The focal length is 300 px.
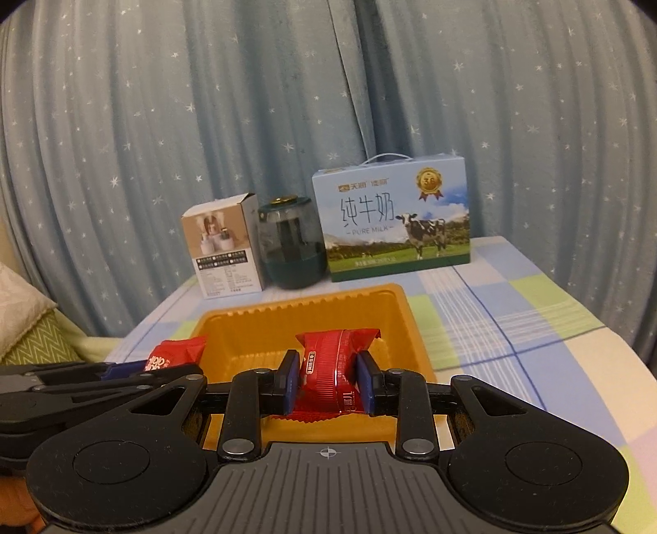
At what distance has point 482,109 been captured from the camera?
0.587m

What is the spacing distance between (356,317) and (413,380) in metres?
0.303

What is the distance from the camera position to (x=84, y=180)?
0.790m

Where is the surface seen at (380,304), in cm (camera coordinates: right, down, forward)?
(6.6, 2.5, 38.4)

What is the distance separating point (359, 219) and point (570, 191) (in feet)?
2.264

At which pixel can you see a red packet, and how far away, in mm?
[329, 370], 129 mm

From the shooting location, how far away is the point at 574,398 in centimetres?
23.1

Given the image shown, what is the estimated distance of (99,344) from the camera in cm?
89.2

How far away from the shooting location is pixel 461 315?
1.364 ft

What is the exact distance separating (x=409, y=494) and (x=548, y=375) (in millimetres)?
336

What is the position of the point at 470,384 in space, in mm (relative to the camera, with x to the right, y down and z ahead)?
(43, 30, 83)

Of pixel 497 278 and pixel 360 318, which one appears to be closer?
pixel 360 318

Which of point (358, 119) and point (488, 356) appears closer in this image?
point (488, 356)

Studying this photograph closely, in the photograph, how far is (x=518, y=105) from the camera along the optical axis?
56.5 cm

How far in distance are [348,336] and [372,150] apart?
59.9 centimetres

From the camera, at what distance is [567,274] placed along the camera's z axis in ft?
2.647

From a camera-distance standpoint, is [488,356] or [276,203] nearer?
[488,356]

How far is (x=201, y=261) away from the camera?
23.22 inches
